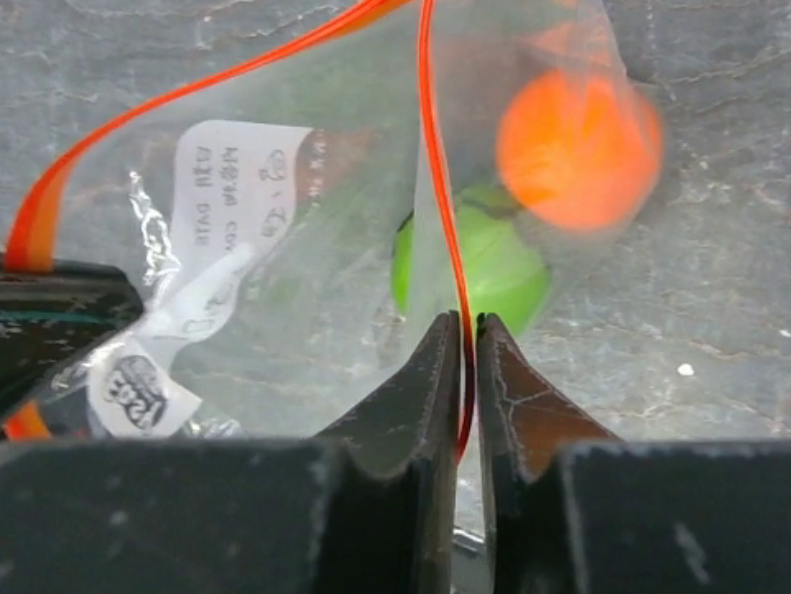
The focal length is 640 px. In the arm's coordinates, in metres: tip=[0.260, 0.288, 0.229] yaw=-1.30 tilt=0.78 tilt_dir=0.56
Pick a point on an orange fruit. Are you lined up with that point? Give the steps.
Orange fruit: pixel (579, 139)
Going straight down, the gripper lands at: (570, 225)
Error right in the image: about 0.004 m
Error up in the image: about 0.046 m
Image right, in the arm's axes = (cos(yaw), sin(yaw)) = (cos(-1.30), sin(-1.30)) = (0.267, -0.964)
Image up, in the arm's axes = (-sin(yaw), cos(yaw)) = (0.964, 0.267)
Move = error right * image right + error up * image up = 0.004 * (0.267, -0.964) + 0.046 * (0.964, 0.267) = (0.045, 0.008) m
Target = tip + move = (0.260, 0.288) + (0.045, 0.008) = (0.305, 0.296) m
Distance to move = sqrt(0.045^2 + 0.008^2) = 0.046 m
Lined up (within 0.02 m)? 0.046 >= 0.02, so no
